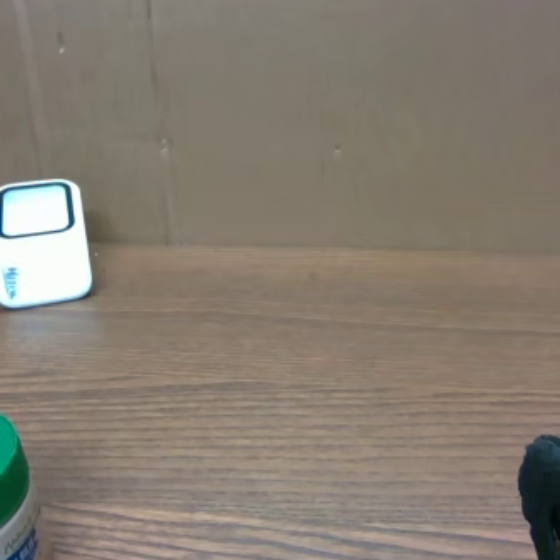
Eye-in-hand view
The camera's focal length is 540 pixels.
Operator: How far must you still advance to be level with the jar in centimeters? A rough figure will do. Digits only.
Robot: 9
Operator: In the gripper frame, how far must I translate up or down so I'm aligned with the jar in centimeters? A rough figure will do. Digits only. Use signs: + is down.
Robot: 13
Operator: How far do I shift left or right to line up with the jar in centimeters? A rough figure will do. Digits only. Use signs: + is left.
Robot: 11
